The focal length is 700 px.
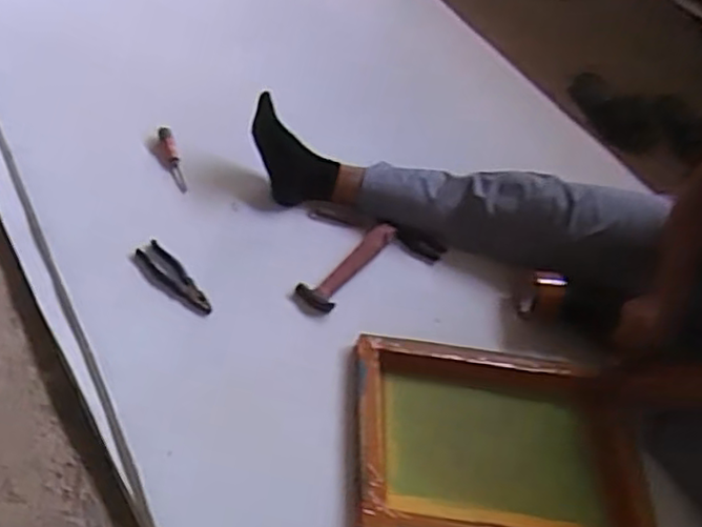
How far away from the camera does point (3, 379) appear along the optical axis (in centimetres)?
110.6

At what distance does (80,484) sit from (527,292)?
2.975 ft

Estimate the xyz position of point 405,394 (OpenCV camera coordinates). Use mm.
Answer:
(89, 239, 1290)

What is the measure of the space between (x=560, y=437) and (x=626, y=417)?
0.112 metres

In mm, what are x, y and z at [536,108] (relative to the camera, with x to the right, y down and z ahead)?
(452, -389, 1910)

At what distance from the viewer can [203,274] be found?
1289 mm

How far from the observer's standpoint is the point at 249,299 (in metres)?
1.284

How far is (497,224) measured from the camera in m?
1.483

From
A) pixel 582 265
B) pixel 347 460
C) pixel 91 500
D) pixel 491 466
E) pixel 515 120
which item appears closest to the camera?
pixel 91 500

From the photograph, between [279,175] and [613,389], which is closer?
[613,389]

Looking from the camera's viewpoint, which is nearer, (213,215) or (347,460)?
(347,460)

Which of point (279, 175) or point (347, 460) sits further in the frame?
point (279, 175)

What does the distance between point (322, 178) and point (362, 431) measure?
578mm

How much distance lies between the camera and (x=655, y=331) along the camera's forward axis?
4.395ft

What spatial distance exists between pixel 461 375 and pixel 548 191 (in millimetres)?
434

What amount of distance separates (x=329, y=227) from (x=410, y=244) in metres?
0.168

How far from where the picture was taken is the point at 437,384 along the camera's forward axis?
1297 millimetres

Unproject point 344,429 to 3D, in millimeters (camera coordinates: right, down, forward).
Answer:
(-17, 276, 1165)

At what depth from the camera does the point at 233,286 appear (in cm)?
129.1

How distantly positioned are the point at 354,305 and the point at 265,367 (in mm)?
228

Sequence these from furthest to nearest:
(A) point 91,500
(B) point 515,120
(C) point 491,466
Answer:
(B) point 515,120 → (C) point 491,466 → (A) point 91,500

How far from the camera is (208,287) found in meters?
1.272

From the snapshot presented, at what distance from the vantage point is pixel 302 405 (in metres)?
1.181
